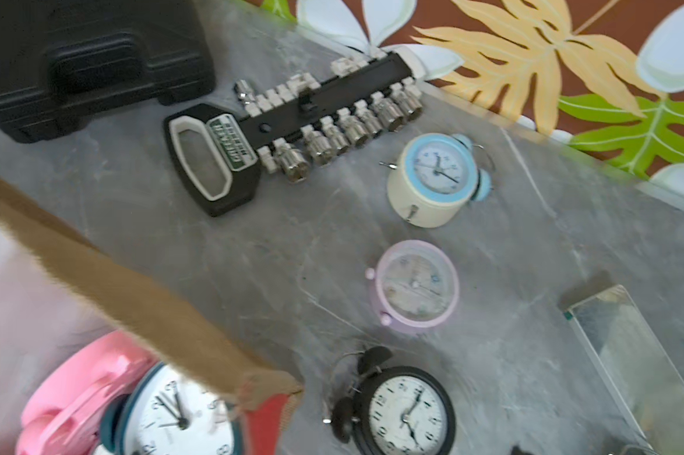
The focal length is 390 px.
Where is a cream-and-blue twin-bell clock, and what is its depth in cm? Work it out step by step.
Position in the image: (436, 180)
Edge pixels: (391, 205), (473, 153)
Span in pixels = sqrt((473 - 391)^2 + (205 - 153)^2) = 97 px
Actual span ≈ 9.7 cm
Depth = focal length * actual span / span in pixels = 390 * 9.7 / 97 = 39.0 cm
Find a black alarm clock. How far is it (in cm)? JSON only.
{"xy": [394, 415], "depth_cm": 34.1}
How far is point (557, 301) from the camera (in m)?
0.424
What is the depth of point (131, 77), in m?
0.442
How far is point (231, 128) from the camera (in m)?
0.443
